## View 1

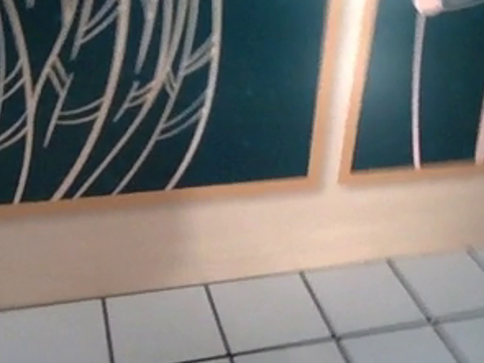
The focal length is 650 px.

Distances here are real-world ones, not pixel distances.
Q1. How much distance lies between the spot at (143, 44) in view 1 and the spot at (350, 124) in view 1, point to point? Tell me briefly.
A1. Just about 201 mm.

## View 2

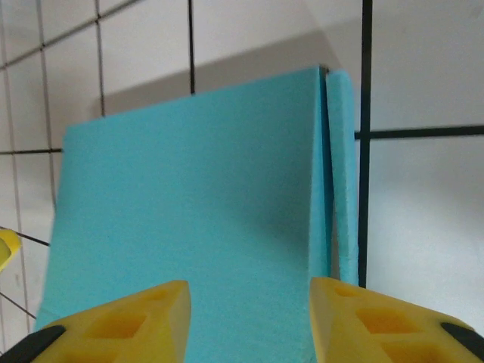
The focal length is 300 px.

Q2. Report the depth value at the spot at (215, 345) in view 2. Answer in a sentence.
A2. It's 125 mm away.

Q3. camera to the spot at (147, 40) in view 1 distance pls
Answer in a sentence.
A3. I'd estimate 508 mm.

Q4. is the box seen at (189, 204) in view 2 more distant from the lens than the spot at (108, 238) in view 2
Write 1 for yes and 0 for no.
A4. 0

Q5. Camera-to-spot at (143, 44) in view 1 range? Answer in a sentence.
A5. The spot at (143, 44) in view 1 sits about 510 mm away.

